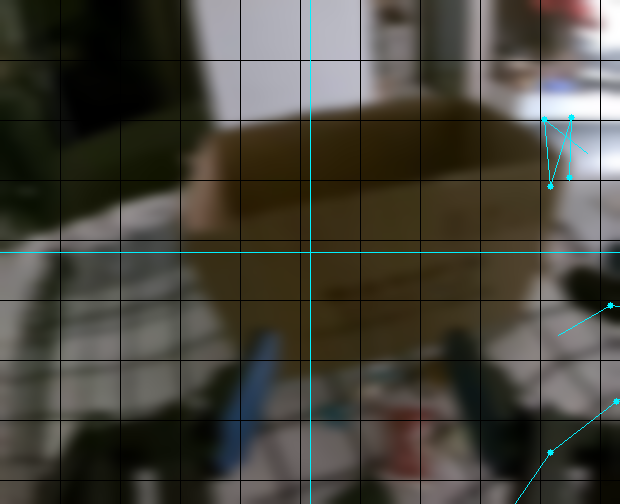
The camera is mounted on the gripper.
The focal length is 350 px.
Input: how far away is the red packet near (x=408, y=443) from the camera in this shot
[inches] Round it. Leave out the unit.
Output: 8
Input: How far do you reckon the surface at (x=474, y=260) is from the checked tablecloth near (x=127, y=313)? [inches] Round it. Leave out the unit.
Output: 13
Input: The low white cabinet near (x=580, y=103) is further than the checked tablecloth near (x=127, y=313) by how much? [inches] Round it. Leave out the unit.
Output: 53
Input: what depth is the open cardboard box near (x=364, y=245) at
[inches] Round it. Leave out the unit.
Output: 7
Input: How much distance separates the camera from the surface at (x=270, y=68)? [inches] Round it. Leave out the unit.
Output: 43
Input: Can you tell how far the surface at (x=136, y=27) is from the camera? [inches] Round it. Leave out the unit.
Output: 41
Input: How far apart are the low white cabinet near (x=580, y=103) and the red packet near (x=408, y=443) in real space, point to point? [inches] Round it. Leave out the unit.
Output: 101
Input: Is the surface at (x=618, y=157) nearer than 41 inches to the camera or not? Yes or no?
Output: no
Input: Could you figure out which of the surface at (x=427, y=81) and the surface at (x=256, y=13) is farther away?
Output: surface at (x=427, y=81)
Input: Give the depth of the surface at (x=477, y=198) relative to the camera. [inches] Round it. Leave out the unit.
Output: 7
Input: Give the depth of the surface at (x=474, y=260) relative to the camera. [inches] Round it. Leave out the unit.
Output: 8
